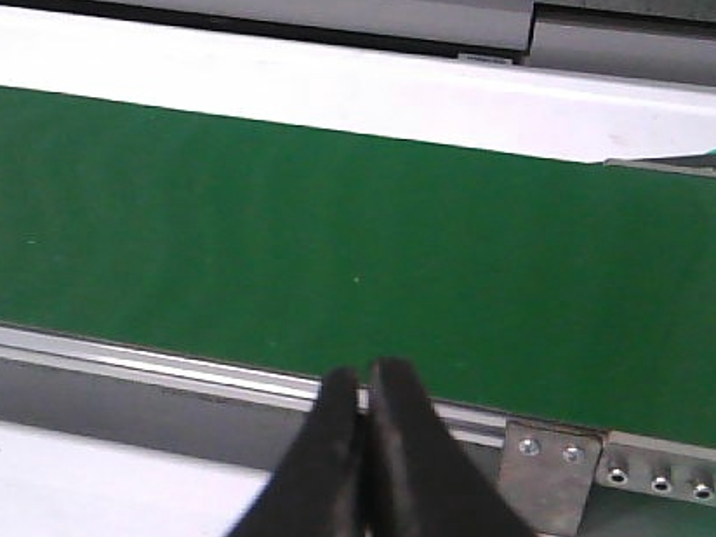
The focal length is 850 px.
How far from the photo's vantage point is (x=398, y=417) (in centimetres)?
9.7

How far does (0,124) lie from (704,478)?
1.153 feet

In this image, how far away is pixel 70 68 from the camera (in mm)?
577

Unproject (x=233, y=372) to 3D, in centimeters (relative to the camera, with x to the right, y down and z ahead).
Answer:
(-4.7, 3.9, 32.8)

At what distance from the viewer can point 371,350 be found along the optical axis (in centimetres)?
33.1

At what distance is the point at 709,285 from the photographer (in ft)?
1.160

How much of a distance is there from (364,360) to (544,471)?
7.7 cm

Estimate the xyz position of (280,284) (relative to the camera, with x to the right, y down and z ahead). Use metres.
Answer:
(-0.032, 0.006, 0.354)

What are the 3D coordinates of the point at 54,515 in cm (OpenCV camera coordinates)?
(-12.3, 9.9, 35.9)

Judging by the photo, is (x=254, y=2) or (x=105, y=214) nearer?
(x=105, y=214)

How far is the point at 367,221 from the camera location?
0.379 meters

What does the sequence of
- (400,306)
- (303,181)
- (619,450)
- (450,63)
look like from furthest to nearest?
(450,63) > (303,181) > (400,306) > (619,450)

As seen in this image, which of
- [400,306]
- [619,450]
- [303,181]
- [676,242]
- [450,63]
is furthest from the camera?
[450,63]

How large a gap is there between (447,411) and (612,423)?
0.058 metres

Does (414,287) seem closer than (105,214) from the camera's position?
Yes

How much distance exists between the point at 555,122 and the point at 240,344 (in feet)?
0.956

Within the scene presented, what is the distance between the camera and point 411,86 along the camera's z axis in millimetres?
562

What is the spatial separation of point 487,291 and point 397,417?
10.23 inches

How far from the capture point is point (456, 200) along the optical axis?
1.275 ft

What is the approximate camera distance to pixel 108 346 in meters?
0.334

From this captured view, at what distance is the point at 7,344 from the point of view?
34.2cm

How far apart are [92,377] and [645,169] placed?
0.862 ft
